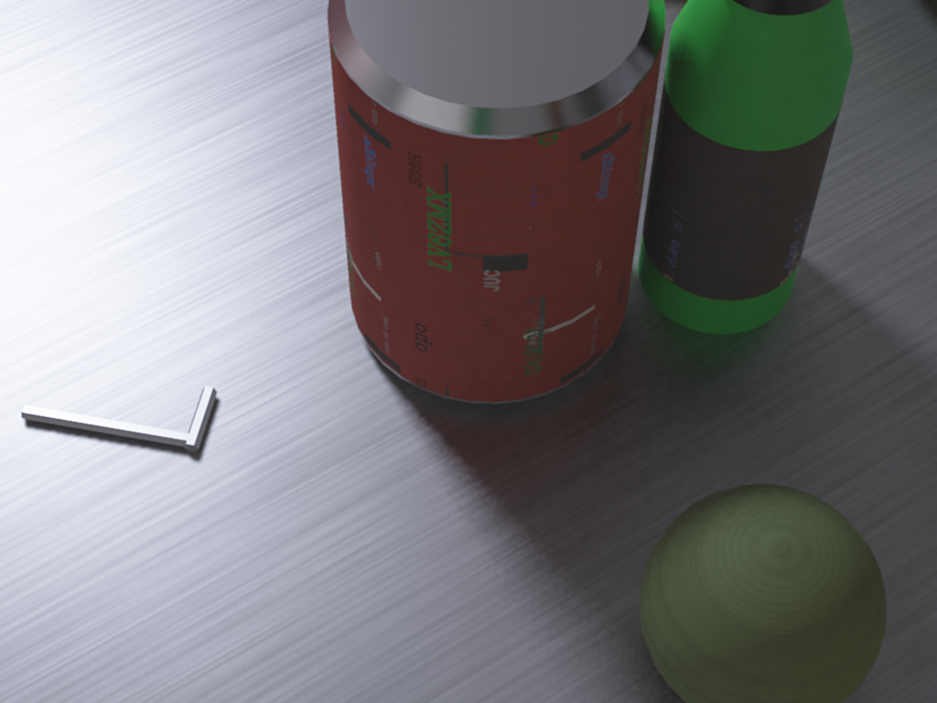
Checking the hex key at (133, 429) against the ball at (762, 600), the one with less depth is the ball.
When the can at (492, 182) and the surface at (265, 404) are compared by camera distance, the farther is the surface at (265, 404).
From the viewpoint of this photo, the surface at (113, 93) is 20.1 in away.
The range from the camera to the surface at (265, 47) is 20.5 in.
The range from the camera to the surface at (501, 365) is 17.0 in.
The distance from the camera to the surface at (389, 201) is 15.4 in.
The surface at (707, 135) sits 15.9 in from the camera.
The picture puts the surface at (554, 282) at a depth of 16.0 in.
